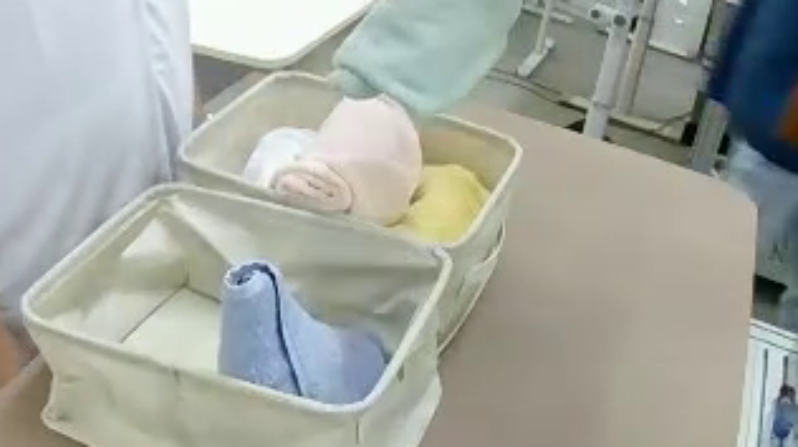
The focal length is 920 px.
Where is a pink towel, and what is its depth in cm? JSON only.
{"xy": [364, 165], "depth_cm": 77.2}
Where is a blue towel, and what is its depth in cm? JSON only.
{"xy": [276, 347], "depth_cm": 59.5}
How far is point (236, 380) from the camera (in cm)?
58.7
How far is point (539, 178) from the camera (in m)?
1.102
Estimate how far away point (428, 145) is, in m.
0.927
